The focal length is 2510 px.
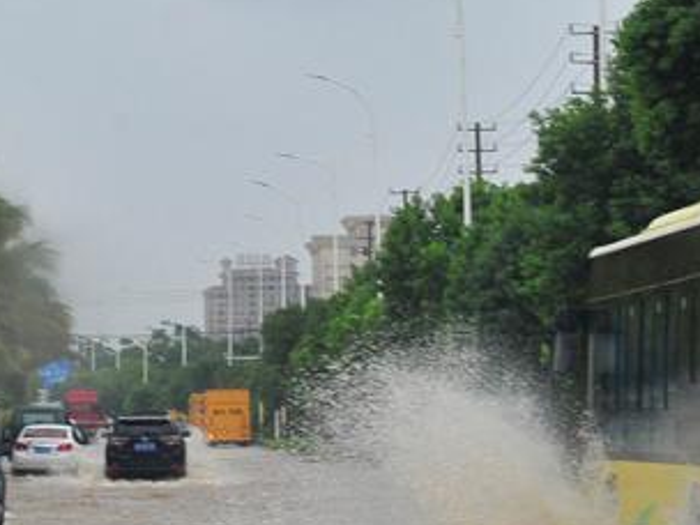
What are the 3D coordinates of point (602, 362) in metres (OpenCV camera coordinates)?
(2.10, 0.84, 20.89)

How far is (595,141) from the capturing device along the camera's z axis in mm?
47317

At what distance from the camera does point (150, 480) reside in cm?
6274

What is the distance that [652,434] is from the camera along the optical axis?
60.6ft

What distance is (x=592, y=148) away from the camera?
47412 millimetres

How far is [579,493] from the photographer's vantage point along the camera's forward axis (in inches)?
868

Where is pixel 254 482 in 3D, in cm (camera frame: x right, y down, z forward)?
(-224, 517, 5920)

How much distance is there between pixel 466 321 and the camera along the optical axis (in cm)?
6773

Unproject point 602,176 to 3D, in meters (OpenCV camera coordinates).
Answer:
(4.79, -1.64, 47.65)

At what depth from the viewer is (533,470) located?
76.1 ft

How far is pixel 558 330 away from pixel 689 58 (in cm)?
1448

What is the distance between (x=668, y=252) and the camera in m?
18.0

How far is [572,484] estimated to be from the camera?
75.2ft
